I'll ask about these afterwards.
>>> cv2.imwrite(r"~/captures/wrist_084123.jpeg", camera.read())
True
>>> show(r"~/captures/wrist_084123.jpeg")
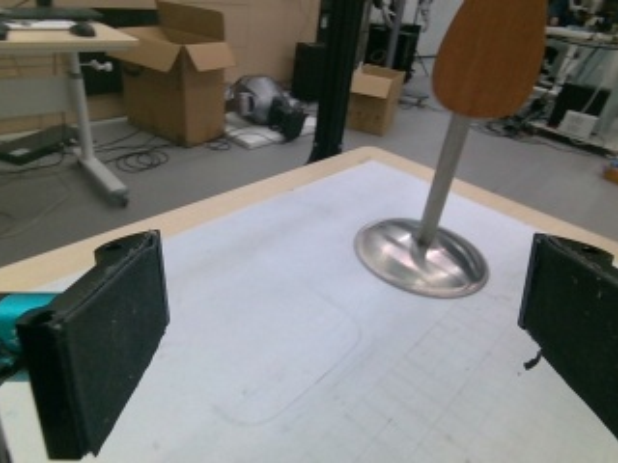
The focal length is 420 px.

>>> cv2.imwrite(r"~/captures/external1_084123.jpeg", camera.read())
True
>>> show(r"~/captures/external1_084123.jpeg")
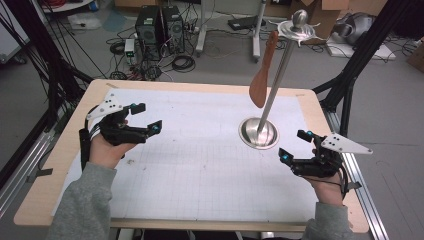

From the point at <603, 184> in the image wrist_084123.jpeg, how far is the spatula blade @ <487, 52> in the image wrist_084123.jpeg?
2.79 metres
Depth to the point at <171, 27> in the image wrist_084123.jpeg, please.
2.28 metres
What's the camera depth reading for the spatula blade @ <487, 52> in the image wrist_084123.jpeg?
0.31 metres
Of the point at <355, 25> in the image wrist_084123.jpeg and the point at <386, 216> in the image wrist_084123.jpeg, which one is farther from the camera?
the point at <355, 25> in the image wrist_084123.jpeg
